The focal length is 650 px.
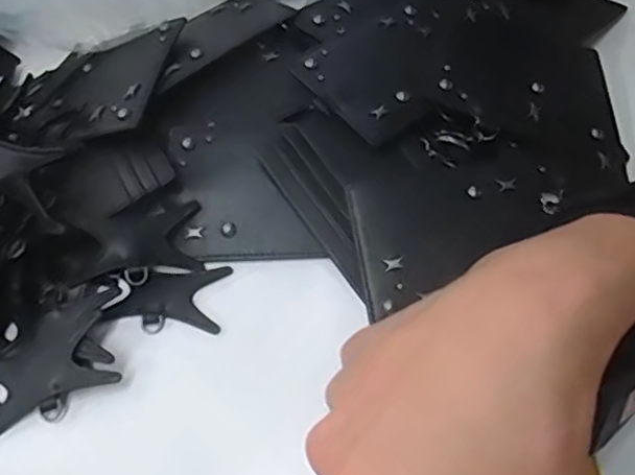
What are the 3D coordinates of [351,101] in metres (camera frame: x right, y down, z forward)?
(0.018, -0.073, 0.346)

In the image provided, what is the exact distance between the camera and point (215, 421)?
12.34 inches

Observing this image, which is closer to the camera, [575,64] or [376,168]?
[376,168]

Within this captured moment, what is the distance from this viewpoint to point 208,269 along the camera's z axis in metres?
0.344

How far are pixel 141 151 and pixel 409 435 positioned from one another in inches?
8.78

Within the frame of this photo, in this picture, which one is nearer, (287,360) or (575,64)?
(287,360)

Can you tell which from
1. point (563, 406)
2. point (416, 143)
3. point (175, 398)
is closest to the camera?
point (563, 406)

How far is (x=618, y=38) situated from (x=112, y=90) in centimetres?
33.2

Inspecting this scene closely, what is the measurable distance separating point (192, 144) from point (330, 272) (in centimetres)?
10.5

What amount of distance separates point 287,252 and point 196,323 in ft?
0.190

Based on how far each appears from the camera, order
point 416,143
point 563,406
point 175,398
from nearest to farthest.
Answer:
point 563,406
point 175,398
point 416,143

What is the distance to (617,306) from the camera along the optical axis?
0.656 ft

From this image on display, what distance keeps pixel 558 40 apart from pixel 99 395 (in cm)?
32.5

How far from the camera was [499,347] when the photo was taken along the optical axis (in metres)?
0.204

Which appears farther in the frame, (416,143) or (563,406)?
(416,143)

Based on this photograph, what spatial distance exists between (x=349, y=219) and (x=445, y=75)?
0.098m

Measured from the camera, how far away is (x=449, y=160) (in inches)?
13.66

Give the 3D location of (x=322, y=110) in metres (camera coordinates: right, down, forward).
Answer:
(0.003, -0.068, 0.344)

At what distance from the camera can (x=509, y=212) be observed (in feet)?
1.093

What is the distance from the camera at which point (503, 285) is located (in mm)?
216

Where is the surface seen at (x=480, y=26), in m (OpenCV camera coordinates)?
(0.096, -0.123, 0.367)

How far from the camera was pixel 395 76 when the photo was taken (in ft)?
1.170

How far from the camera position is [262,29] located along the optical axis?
0.395m
